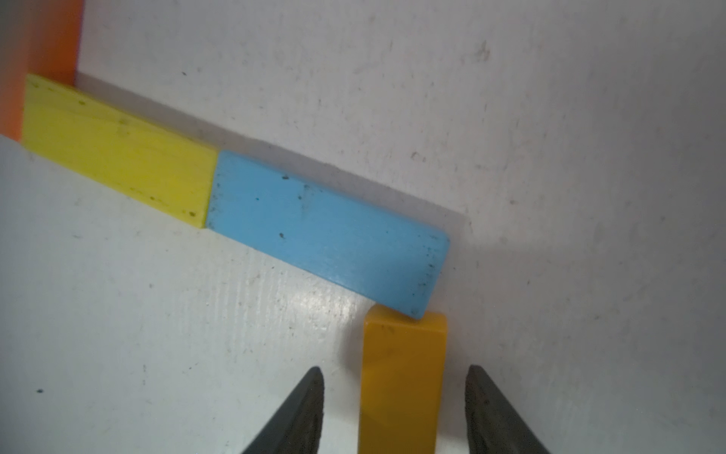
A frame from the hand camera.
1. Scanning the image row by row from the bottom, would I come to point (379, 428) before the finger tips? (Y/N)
Y.
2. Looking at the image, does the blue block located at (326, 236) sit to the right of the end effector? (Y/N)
N
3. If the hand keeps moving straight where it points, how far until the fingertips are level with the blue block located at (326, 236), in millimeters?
14 millimeters.
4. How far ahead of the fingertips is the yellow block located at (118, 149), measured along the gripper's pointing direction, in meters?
I'd say 0.033 meters.
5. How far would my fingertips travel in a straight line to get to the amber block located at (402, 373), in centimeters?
roughly 1.5 centimeters
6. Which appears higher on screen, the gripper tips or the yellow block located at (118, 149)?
The yellow block located at (118, 149) is higher in the picture.
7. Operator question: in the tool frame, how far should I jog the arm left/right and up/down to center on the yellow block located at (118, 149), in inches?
It's 3.9 inches left and 2.9 inches up in the gripper's frame.
